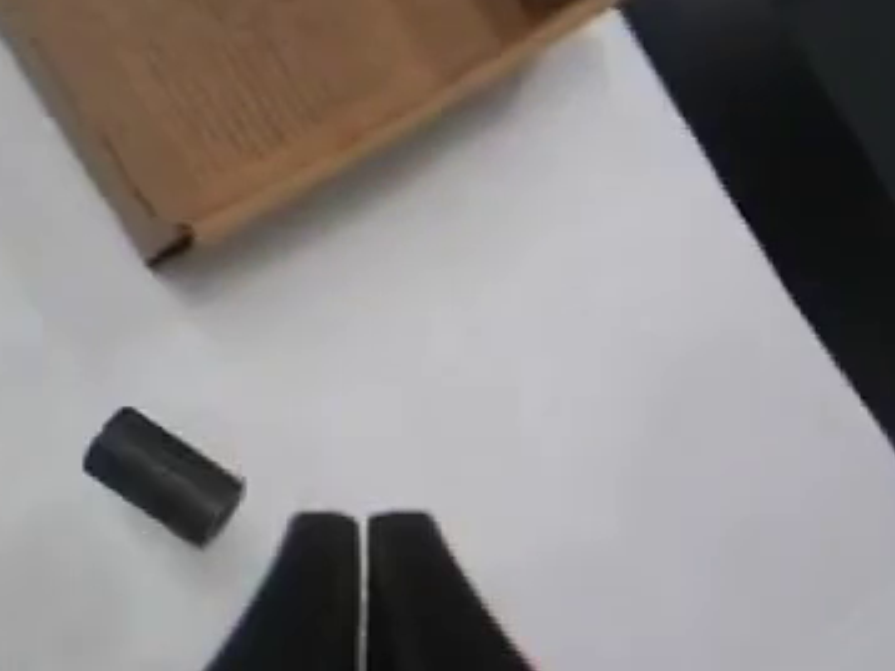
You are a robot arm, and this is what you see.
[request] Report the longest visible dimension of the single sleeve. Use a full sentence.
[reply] Tip to tip, the single sleeve measures about 3.9 cm.
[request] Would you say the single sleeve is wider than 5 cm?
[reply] No
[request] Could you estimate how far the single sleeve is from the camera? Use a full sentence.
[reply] The camera is separated from the single sleeve by 29.9 cm.
